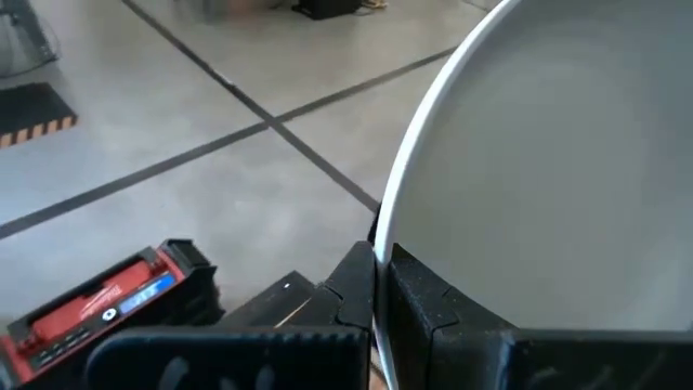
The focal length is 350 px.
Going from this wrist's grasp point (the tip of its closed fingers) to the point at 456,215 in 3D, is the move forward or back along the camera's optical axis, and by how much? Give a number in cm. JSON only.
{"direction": "forward", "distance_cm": 2.2}

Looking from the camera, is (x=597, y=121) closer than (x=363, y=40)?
Yes

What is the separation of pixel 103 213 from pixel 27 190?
38.2 cm

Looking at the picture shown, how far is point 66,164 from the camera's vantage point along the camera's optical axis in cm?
171.9

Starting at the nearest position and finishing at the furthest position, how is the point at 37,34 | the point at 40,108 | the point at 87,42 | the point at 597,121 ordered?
1. the point at 597,121
2. the point at 40,108
3. the point at 37,34
4. the point at 87,42

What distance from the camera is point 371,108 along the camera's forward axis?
2524 millimetres

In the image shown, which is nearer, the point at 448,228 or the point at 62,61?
the point at 448,228

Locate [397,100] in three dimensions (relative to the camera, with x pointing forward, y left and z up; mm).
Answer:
(2675, -375, 744)

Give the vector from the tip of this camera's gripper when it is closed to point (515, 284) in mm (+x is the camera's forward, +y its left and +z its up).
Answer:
(47, -65, -20)

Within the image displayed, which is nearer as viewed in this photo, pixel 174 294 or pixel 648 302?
pixel 648 302

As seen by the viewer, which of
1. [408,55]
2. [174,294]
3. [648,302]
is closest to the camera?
[648,302]

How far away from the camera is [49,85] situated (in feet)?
6.916

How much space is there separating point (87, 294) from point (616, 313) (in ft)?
3.571

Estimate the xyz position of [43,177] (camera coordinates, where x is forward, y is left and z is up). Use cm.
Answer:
(163.9, 144.3, 9.7)

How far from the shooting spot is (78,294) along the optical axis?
0.880 m

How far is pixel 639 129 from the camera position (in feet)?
0.514

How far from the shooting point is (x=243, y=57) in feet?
8.919

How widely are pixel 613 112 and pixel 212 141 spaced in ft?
6.801

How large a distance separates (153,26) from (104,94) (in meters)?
1.046

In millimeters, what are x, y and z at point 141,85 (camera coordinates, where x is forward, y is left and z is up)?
(2266, 1354, 735)

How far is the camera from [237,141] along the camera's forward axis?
2035 millimetres

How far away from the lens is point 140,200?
1635mm

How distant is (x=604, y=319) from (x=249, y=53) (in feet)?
9.936

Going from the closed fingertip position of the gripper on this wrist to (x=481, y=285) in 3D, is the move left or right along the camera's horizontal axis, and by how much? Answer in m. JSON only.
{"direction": "right", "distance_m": 0.045}

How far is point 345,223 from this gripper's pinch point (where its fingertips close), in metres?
1.636

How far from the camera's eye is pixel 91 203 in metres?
1.582

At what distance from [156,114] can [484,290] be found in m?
2.348
